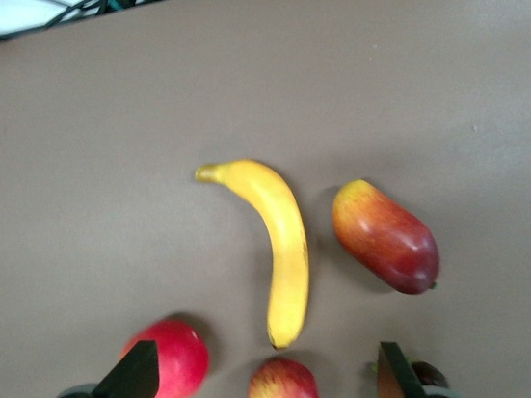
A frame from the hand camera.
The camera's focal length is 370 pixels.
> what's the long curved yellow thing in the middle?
a banana
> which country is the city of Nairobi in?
Nairobi is in Kenya.
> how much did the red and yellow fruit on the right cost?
Can't tell its price from a photo.
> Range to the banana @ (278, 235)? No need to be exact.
34 cm
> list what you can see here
A banana, a red-yellow mango-like fruit, a few other partly visible items including two reddish fruits, dark gripper fingers, and some cables at the top left, on a grey-brown surface.
